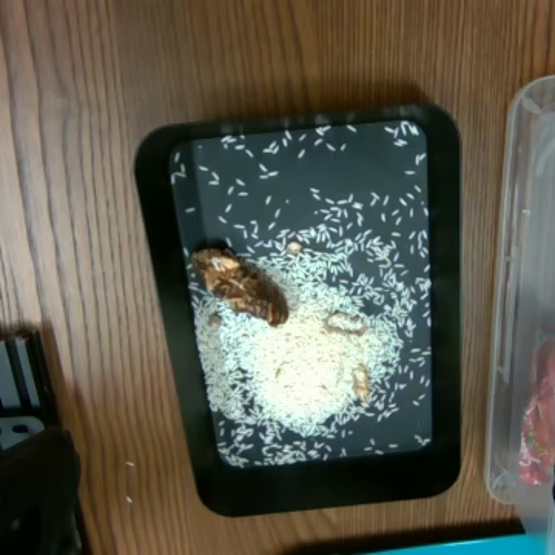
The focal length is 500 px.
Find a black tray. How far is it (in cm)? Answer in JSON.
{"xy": [415, 470], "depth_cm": 39.5}
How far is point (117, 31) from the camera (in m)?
0.294
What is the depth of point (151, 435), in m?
0.380
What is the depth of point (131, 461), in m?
0.387
